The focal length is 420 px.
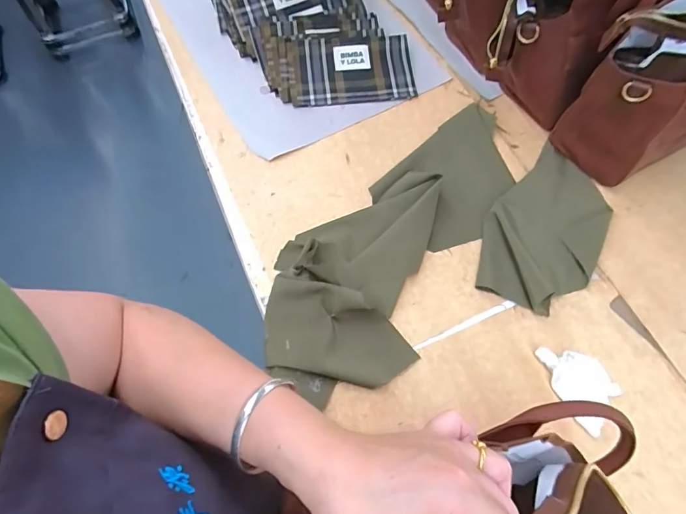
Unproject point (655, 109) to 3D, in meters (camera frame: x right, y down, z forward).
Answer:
(0.372, -0.175, 0.501)

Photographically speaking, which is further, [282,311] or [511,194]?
[511,194]

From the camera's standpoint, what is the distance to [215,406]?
0.851ft

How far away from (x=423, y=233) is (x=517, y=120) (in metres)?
0.269

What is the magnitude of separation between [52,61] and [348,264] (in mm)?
1806

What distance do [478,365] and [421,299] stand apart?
0.364 feet

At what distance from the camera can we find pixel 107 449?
0.645 feet

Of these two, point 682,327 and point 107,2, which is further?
point 107,2

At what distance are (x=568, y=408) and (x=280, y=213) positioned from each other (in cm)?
43.6

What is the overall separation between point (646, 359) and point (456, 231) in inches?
11.34

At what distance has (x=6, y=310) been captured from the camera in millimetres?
202

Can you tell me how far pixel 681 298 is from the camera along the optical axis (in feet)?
1.833

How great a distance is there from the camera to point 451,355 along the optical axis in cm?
54.6

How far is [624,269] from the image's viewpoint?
57.9 cm

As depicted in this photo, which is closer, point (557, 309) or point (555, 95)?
point (557, 309)

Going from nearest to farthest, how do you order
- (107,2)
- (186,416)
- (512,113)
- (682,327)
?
(186,416) < (682,327) < (512,113) < (107,2)

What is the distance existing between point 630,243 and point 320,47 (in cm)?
56.1

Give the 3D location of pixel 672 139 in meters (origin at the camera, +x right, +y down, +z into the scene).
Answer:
(0.438, -0.157, 0.560)

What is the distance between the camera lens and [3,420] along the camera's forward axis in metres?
0.163

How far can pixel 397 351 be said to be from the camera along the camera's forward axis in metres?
0.541

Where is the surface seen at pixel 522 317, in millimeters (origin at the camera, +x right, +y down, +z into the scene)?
(240, 82, 563)

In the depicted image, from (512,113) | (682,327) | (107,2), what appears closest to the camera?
(682,327)

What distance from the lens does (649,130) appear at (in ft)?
1.718
